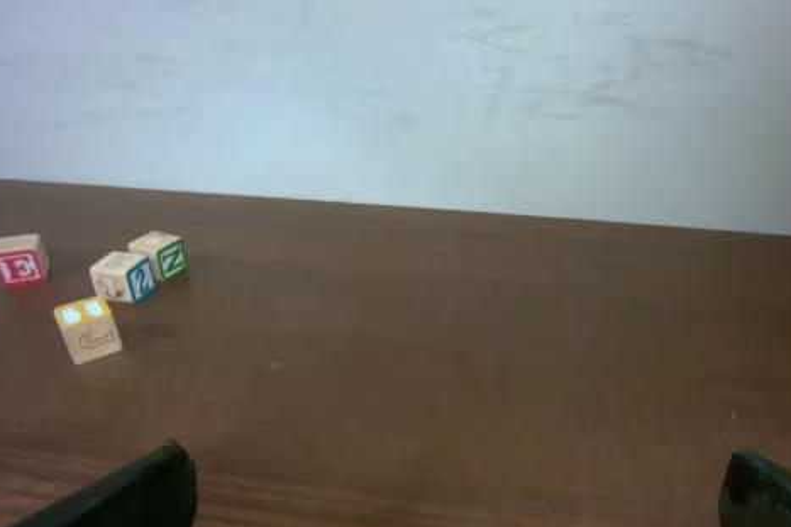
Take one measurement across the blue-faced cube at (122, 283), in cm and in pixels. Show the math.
Actual span ≈ 3.7 cm
Opposite edges: (122, 253), (122, 300)
Span in pixels = 300 - 253 = 47 px
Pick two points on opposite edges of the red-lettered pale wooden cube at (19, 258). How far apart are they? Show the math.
Actual span ≈ 3.8 cm
Opposite edges: (17, 237), (22, 284)
Span in pixels = √((22 - 17)² + (284 - 237)²) = 47 px
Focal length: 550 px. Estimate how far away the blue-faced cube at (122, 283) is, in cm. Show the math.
Distance from the camera = focal length · actual span / span in pixels = 550 · 3.7 / 47 = 43.3 cm
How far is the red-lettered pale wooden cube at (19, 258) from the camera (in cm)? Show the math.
Distance from the camera = focal length · actual span / span in pixels = 550 · 3.8 / 47 = 44.5 cm
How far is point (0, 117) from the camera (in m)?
0.603
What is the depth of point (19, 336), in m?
0.388
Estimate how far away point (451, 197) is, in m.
0.625
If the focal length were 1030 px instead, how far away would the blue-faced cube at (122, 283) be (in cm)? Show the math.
Distance from the camera = focal length · actual span / span in pixels = 1030 · 3.7 / 47 = 81.1 cm
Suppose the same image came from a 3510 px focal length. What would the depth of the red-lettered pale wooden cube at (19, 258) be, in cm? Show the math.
Distance from the camera = focal length · actual span / span in pixels = 3510 · 3.8 / 47 = 283.8 cm
